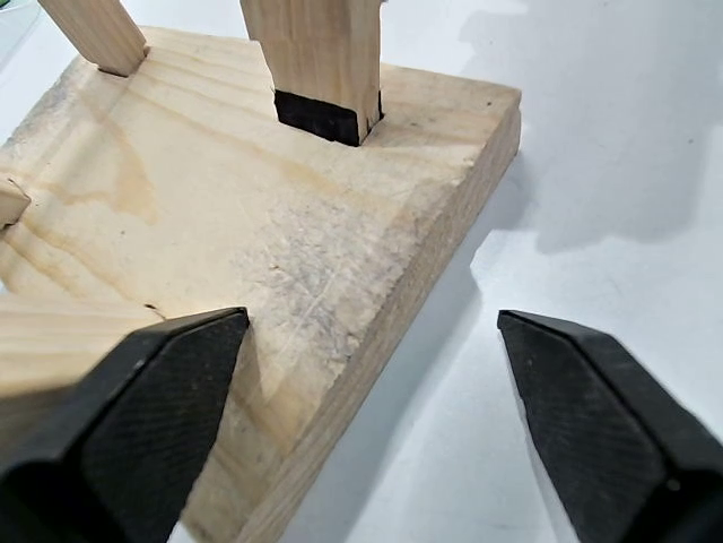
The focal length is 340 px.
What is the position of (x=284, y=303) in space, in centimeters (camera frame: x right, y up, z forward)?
(-2.5, -0.2, 10.0)

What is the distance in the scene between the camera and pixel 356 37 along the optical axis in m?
0.092

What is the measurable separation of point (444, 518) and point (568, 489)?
1.40 inches

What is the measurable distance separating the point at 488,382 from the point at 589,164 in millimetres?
83

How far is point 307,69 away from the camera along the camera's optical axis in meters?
0.106

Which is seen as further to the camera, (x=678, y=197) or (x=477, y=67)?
(x=477, y=67)

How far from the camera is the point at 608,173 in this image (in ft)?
0.375

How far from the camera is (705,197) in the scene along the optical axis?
0.104 m

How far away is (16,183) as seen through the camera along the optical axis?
165mm

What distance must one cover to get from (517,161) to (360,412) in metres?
0.105

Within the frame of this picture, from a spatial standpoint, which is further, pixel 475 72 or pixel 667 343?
pixel 475 72

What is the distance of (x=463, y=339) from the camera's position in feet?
0.349

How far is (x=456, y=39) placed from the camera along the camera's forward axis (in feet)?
0.514

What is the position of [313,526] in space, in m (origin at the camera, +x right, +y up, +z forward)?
(-0.016, -0.067, 0.100)

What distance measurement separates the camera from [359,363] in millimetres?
94

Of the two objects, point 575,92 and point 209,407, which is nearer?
point 209,407

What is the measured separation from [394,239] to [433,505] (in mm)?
73

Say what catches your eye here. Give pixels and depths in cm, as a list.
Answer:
- board [261, 226]: 11.5 cm
